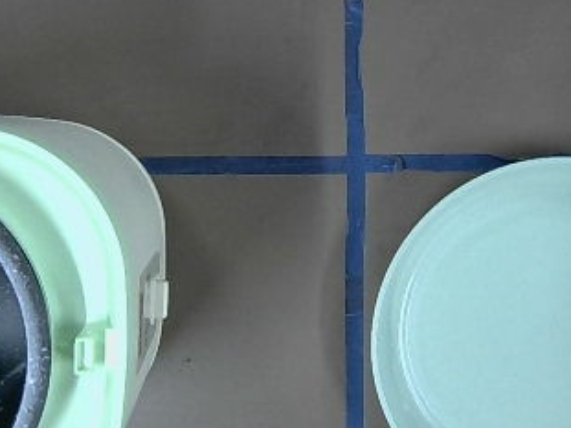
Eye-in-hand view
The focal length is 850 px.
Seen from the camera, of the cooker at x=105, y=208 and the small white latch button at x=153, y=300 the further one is the small white latch button.
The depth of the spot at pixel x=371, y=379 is 48.8 cm.
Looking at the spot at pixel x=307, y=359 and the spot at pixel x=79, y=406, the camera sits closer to the spot at pixel x=79, y=406.
